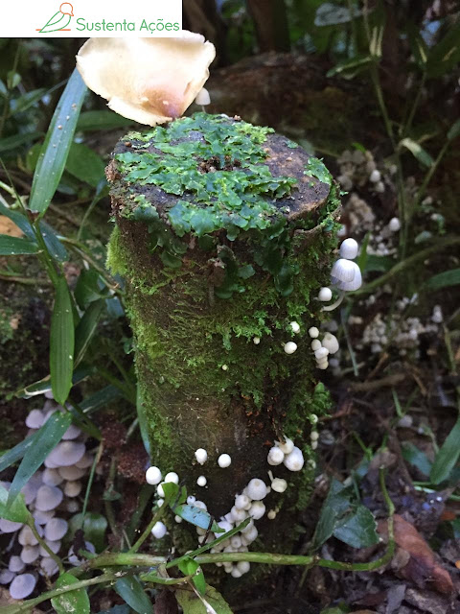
<question>Give me a length estimate for the white mushroom at 147,74.</question>
<answer>6 cm</answer>
<question>3 cm wide hole, the green leaf at 57,145 pass or not</question>
<answer>Yes</answer>
